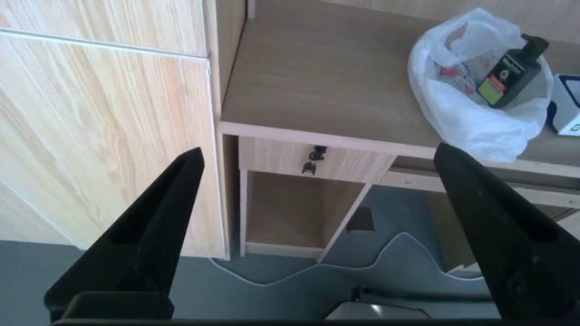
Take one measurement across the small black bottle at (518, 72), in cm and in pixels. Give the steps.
True size ≈ 6.9 cm
Opposite edges: (501, 57), (528, 82)
Size in pixels = √((528 - 501)² + (82 - 57)²) = 37 px
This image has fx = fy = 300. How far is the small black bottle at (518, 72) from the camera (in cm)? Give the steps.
Depth = focal length · true size / size in pixels = 300 · 6.9 / 37 = 55.9 cm
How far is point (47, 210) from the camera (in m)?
0.735
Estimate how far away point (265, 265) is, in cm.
106.5
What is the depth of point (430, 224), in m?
1.241
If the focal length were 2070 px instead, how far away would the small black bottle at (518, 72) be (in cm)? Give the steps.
Depth = focal length · true size / size in pixels = 2070 · 6.9 / 37 = 386.0 cm
